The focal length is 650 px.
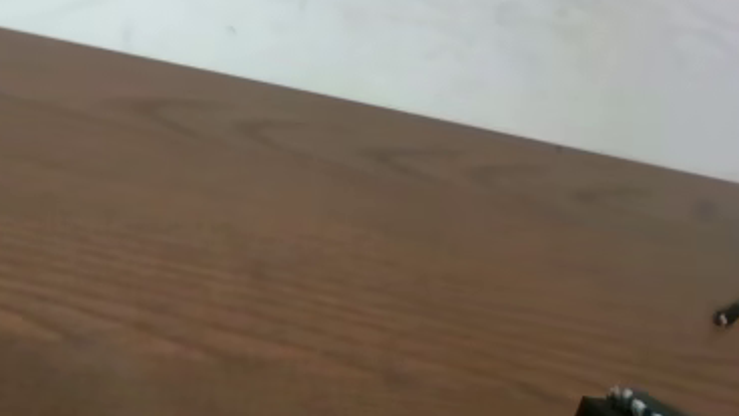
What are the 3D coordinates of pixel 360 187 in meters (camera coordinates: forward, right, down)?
(0.497, -0.009, -0.015)

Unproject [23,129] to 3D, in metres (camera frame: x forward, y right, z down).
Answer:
(0.418, -0.237, -0.053)

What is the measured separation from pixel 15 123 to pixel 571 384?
1.285ft

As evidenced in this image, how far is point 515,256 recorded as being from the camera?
487 millimetres

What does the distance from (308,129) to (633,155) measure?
0.36 m

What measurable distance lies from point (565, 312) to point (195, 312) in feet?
0.80

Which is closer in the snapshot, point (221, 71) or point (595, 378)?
point (595, 378)

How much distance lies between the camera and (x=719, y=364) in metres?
0.45

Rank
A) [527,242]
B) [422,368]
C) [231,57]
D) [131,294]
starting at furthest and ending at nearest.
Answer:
1. [231,57]
2. [527,242]
3. [422,368]
4. [131,294]

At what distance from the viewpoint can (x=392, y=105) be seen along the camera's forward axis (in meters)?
0.64

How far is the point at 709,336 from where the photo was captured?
1.574 ft

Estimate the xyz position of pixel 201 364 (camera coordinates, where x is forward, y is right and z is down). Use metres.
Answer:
(0.307, -0.081, 0.075)

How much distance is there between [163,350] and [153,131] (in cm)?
21.5

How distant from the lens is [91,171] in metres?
0.41

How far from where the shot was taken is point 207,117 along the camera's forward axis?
0.52 m

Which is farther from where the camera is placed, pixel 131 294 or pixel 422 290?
pixel 422 290

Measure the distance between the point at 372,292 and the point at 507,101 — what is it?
32.7cm

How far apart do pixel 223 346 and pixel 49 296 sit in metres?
0.09

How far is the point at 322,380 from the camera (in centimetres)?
32.5

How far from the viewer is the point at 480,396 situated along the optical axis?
0.35 metres

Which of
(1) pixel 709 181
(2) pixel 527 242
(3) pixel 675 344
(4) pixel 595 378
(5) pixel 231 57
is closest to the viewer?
(4) pixel 595 378

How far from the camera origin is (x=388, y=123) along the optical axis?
0.61 metres

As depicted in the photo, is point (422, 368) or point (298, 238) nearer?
point (422, 368)
